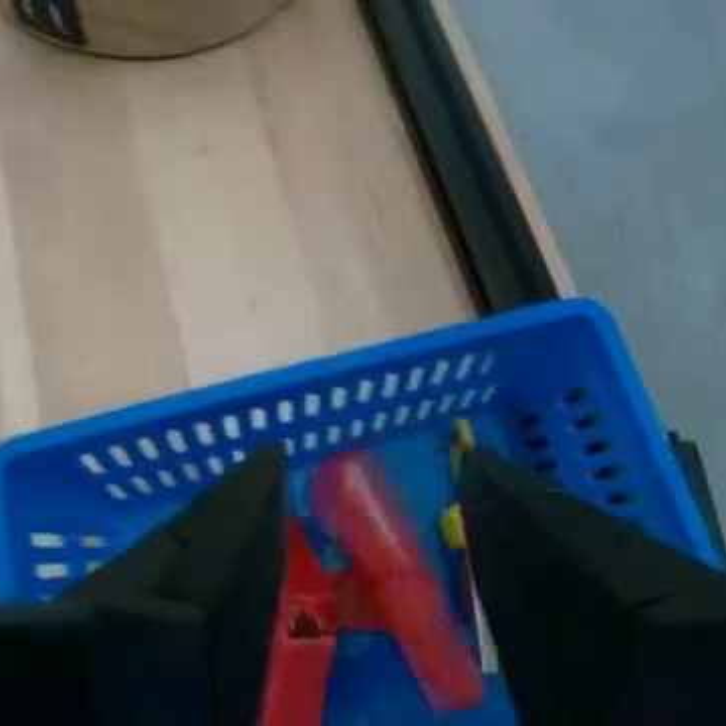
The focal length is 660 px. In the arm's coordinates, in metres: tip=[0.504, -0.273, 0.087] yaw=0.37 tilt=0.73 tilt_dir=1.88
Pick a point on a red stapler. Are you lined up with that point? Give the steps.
Red stapler: pixel (382, 575)
Going straight down, the gripper lands at: (339, 531)
Offset right in the picture ≈ 0.012 m
Offset up in the picture ≈ -0.012 m
Picture right, in the arm's axes = (cos(yaw), sin(yaw)) = (cos(0.37), sin(0.37)) = (0.932, 0.362)
Picture up, in the arm's axes = (-sin(yaw), cos(yaw)) = (-0.362, 0.932)
Move = offset right × picture right + offset up × picture up = 0.012 × (0.932, 0.362) + (-0.012) × (-0.362, 0.932) = (0.016, -0.007) m
Target = tip + move = (0.504, -0.273) + (0.016, -0.007) = (0.520, -0.280) m
Length of the move = √(0.016² + (-0.007)²) = 0.017 m
Lined up (within 0.02 m)? 0.017 < 0.02, so yes
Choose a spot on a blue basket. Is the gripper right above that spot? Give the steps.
Blue basket: pixel (283, 426)
Going straight down, the gripper lands at: (339, 531)
Offset right in the picture ≈ -0.017 m
Offset up in the picture ≈ 0.024 m
Picture right, in the arm's axes = (cos(yaw), sin(yaw)) = (cos(0.37), sin(0.37)) = (0.932, 0.362)
Picture up, in the arm's axes = (-sin(yaw), cos(yaw)) = (-0.362, 0.932)
Move = offset right × picture right + offset up × picture up = -0.017 × (0.932, 0.362) + 0.024 × (-0.362, 0.932) = (-0.025, 0.016) m
Target = tip + move = (0.504, -0.273) + (-0.025, 0.016) = (0.479, -0.257) m
Length of the move = √((-0.025)² + 0.016²) = 0.030 m
Lined up (within 0.02 m)? 0.030 ≥ 0.02, so no
